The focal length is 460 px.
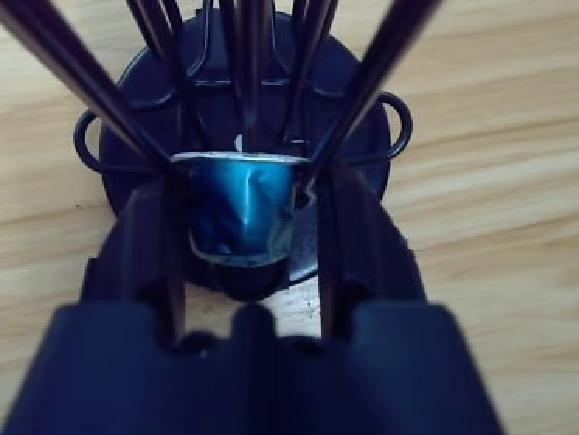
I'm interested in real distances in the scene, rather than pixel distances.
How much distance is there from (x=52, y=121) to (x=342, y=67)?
0.116m

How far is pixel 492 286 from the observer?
0.619 feet

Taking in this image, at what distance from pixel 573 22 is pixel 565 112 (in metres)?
0.041

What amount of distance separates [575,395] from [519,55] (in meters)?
0.137

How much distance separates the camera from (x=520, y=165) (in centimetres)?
19.4

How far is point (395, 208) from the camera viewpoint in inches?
7.37

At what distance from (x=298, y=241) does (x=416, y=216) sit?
0.164 feet

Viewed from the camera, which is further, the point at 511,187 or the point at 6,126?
the point at 511,187

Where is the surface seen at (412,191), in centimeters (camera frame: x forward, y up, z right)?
(18.8, 1.0, 4.9)

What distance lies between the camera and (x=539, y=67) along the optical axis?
7.84 inches

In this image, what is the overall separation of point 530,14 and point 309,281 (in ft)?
0.483

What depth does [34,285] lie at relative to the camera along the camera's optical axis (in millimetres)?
168

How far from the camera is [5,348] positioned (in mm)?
165

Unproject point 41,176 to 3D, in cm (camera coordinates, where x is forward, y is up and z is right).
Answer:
(17.1, 1.6, -9.6)

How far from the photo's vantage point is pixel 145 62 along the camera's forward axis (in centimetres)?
16.9

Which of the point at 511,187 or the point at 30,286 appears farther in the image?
the point at 511,187

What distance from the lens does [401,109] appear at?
6.63 inches

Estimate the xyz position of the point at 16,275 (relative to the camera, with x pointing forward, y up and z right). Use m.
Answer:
(0.167, -0.022, -0.103)

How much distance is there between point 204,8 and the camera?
6.91 inches

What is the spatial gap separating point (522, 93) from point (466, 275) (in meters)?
0.079
